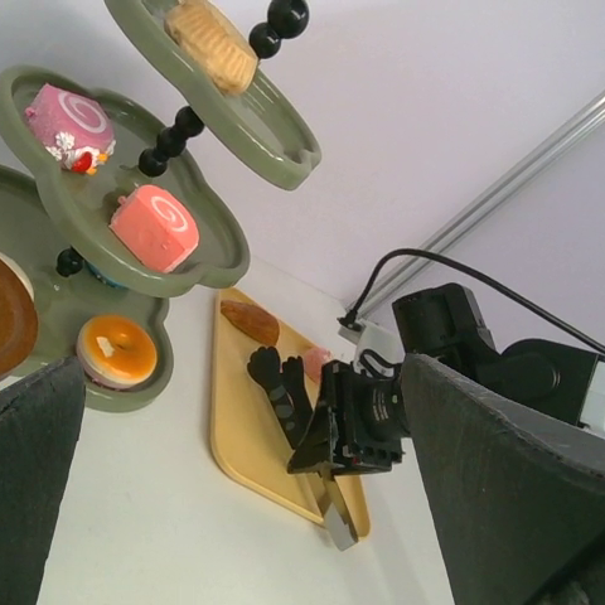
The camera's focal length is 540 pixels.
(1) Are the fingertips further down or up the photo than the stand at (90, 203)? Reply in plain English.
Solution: In the photo, the fingertips appear further down.
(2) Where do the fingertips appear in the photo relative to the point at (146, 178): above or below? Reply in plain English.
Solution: In the photo, the fingertips are below the point at (146, 178).
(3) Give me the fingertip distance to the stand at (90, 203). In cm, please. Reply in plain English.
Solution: From the fingertips, the distance to the stand comes to 27 cm.
